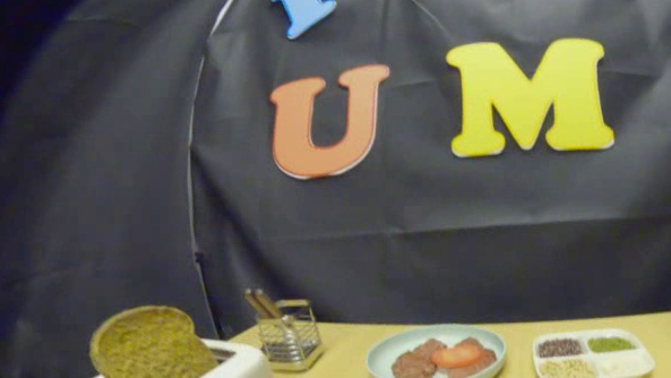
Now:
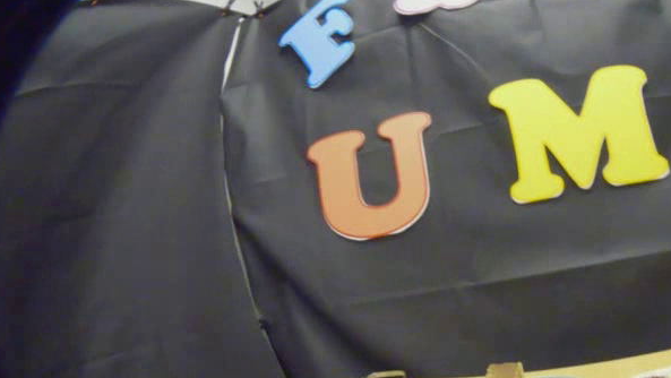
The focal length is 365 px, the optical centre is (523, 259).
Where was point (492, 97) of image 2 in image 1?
[450, 56]
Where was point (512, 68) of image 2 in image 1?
[475, 33]
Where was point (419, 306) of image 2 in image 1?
[345, 251]
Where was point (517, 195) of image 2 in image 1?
[458, 148]
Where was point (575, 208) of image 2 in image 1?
[513, 168]
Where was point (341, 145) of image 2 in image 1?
[302, 89]
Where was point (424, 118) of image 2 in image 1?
[384, 70]
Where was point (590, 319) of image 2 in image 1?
[512, 281]
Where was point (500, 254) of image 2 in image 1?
[431, 205]
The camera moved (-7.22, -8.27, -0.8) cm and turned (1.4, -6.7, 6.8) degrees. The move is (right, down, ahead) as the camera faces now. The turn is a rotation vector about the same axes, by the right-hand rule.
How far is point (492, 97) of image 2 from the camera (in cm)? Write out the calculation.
In image 1: (450, 56)
Lens distortion: too large to triangulate
Depth ≈ 73.8 cm
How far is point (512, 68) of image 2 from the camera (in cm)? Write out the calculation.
In image 1: (475, 33)
Lens distortion: too large to triangulate
Depth ≈ 72.3 cm
